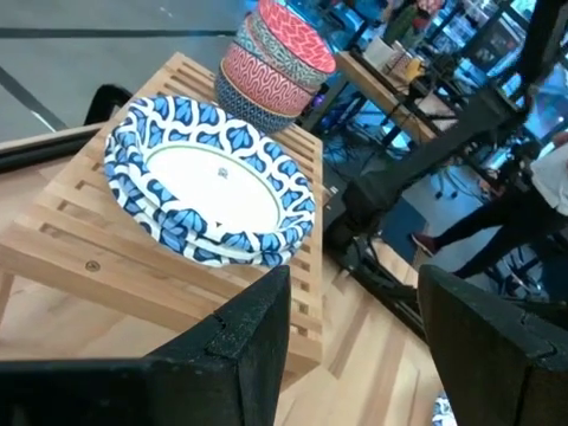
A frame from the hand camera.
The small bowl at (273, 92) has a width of 44 mm.
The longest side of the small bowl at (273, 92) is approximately 111 mm.
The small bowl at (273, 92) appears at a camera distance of 453 mm.
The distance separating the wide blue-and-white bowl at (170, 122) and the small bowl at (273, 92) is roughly 139 mm.
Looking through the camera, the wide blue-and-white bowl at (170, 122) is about 360 mm away.
